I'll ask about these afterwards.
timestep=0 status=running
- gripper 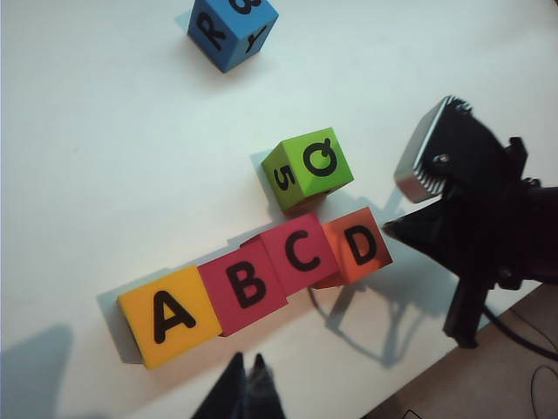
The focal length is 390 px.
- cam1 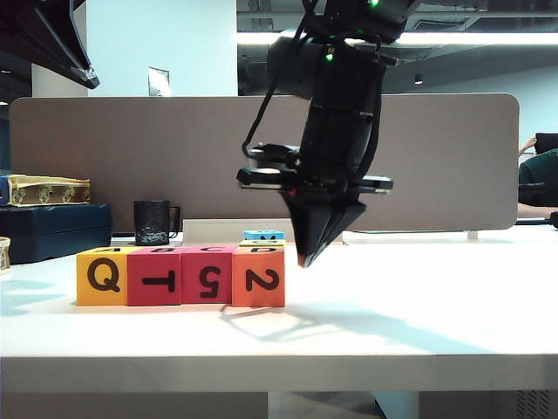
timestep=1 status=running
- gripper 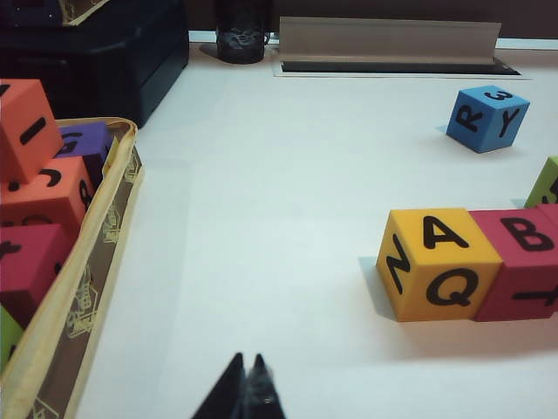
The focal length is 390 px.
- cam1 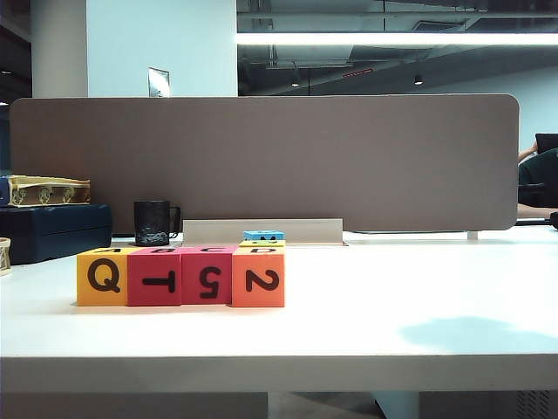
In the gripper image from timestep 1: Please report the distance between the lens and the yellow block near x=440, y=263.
The camera is 0.219 m from the yellow block near x=440, y=263.
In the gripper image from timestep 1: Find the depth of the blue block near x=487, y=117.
Estimated at 0.400 m.
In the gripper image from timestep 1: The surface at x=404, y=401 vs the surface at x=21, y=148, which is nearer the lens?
The surface at x=404, y=401 is the nearer one.
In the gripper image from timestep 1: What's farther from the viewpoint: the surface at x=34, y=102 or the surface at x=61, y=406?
The surface at x=34, y=102 is the more distant one.
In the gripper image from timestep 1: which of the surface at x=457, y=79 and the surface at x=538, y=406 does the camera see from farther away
The surface at x=457, y=79, it's more distant.
